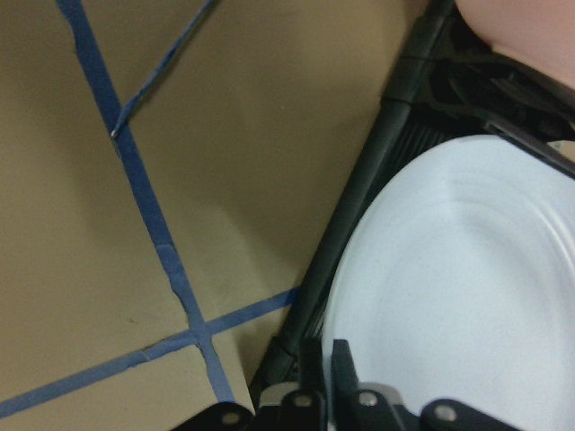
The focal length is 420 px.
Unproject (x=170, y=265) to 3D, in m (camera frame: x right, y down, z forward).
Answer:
(-0.064, 0.026, 0.224)

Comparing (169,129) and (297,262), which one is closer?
(169,129)

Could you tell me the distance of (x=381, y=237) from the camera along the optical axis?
0.176 m

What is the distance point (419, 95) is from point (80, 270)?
19.9 cm

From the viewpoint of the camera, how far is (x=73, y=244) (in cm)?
20.7

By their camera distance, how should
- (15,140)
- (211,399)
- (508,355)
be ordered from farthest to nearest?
(211,399), (508,355), (15,140)

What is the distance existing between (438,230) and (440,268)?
0.018 m

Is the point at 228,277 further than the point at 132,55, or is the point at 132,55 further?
the point at 228,277

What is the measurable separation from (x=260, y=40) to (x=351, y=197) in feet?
0.312

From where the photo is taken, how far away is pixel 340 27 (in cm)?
21.9

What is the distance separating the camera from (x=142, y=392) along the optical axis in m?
0.240

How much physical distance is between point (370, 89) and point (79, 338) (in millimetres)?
207

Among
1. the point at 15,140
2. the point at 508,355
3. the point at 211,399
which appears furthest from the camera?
the point at 211,399

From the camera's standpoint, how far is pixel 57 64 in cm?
18.5

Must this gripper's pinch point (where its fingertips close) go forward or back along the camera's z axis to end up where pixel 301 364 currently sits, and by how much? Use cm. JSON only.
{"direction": "back", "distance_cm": 2.1}

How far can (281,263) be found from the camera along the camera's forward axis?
24.5 cm

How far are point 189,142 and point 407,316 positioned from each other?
0.135 meters

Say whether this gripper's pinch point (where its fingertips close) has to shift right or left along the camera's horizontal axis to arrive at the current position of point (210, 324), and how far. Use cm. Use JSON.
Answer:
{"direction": "left", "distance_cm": 5.8}

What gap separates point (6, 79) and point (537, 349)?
28.7cm

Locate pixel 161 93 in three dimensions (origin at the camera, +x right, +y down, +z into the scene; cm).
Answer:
(-6.2, -6.0, 20.2)

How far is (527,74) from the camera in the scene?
20.2cm

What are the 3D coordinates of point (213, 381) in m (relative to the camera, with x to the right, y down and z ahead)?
(-0.046, 0.099, 0.252)

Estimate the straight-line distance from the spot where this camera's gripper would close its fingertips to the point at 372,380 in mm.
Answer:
56

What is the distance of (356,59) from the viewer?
0.741ft

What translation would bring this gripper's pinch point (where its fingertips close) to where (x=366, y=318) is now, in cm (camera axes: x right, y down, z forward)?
(2.0, -1.4, 1.9)

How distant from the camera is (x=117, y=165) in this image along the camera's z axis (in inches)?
8.03

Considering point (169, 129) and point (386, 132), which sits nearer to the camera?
point (169, 129)
